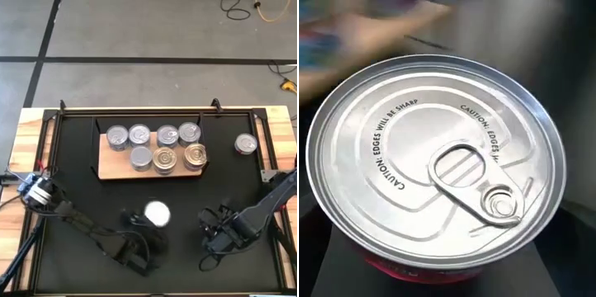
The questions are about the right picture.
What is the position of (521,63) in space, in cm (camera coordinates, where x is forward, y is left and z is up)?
(28.7, -7.3, 8.7)

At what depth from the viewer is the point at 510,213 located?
0.08 m

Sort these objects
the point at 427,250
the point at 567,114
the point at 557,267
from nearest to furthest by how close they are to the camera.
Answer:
the point at 427,250
the point at 557,267
the point at 567,114

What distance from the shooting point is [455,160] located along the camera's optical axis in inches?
3.47

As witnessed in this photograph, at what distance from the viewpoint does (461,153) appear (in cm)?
9.0

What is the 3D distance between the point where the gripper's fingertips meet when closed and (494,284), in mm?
70

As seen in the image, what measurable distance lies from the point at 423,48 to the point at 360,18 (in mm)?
78

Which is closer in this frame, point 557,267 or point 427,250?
point 427,250

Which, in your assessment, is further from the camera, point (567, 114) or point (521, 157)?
point (567, 114)

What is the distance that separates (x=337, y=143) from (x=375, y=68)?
3.5 centimetres

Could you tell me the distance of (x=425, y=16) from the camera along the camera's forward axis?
0.908 feet

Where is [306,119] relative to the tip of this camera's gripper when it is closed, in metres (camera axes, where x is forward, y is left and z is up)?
(0.110, 0.117, 0.046)

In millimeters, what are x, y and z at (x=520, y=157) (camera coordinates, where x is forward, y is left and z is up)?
(92, -23, -3)

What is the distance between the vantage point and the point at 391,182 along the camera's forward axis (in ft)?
0.27

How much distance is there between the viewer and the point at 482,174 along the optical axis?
86mm

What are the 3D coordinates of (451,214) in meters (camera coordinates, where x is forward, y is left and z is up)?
(0.080, -0.001, -0.019)

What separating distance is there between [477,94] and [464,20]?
0.29 m

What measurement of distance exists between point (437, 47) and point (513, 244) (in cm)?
27.0

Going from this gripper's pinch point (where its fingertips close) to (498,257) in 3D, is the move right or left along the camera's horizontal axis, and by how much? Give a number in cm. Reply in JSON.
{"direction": "right", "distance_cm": 2.1}

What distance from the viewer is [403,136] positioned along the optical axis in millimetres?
90

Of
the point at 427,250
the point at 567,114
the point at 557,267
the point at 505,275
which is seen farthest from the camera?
the point at 567,114

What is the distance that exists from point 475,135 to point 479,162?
0.01 m

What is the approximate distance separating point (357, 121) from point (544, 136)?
6.4cm

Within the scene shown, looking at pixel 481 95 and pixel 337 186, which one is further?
pixel 481 95

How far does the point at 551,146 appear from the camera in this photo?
96 millimetres

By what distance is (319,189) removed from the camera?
3.00 inches

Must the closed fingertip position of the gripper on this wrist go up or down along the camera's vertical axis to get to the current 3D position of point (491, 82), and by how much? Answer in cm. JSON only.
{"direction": "up", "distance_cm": 4.5}
